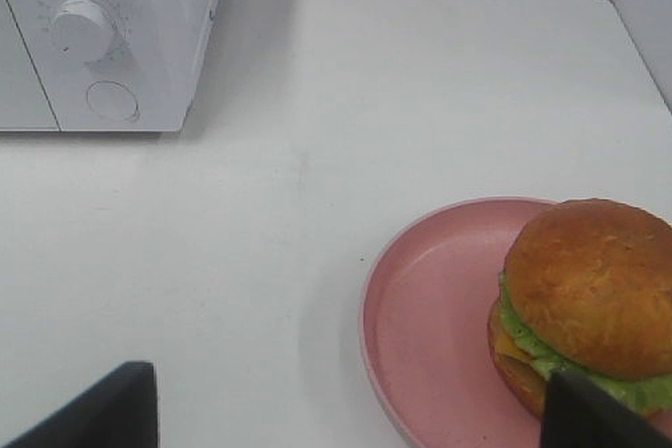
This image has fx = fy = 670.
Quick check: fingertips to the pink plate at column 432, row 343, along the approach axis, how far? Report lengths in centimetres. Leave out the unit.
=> 25.2
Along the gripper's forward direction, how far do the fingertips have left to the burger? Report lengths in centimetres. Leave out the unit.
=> 18.8
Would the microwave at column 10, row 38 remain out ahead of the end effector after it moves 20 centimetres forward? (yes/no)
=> yes
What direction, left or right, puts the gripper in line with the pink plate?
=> right
